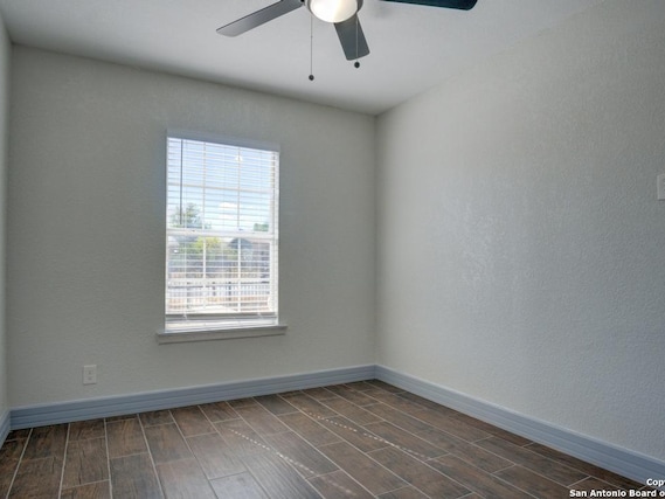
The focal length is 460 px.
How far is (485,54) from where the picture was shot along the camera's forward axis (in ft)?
10.2

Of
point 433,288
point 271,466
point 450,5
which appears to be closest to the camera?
point 450,5

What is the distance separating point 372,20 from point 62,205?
2353mm

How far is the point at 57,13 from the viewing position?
269cm

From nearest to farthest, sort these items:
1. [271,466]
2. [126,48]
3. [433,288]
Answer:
[271,466] → [126,48] → [433,288]

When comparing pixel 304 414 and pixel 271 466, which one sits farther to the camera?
pixel 304 414

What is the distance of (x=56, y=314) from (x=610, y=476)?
135 inches

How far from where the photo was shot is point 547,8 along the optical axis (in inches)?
100

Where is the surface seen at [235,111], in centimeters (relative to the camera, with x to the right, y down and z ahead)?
(-78, -112, 375)

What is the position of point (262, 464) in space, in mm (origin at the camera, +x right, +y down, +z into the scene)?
(-376, 1159, 2483)

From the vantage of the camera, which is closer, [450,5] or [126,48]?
[450,5]

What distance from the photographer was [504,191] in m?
3.04

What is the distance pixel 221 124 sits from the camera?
12.1ft

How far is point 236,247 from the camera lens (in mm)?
3740

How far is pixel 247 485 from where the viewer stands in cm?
225

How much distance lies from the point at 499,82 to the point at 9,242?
3.39m

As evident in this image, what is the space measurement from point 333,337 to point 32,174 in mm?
2591

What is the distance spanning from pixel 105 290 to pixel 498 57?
3.16 metres

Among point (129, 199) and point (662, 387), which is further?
point (129, 199)

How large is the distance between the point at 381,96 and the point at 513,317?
213cm

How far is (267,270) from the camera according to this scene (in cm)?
388

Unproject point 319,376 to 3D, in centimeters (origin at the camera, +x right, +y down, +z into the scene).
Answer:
(-11, 112, 403)

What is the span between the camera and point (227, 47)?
307cm
